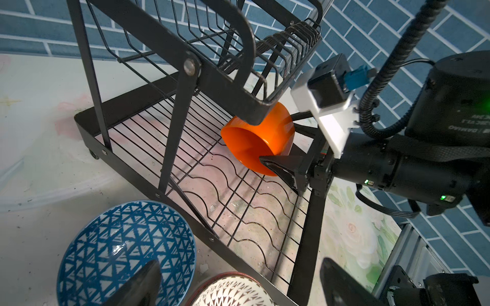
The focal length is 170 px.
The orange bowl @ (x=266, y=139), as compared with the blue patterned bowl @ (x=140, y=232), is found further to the right in the image.
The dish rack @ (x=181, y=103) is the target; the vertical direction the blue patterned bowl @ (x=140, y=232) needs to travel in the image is up.
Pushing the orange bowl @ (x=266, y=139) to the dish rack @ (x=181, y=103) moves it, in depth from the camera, closer
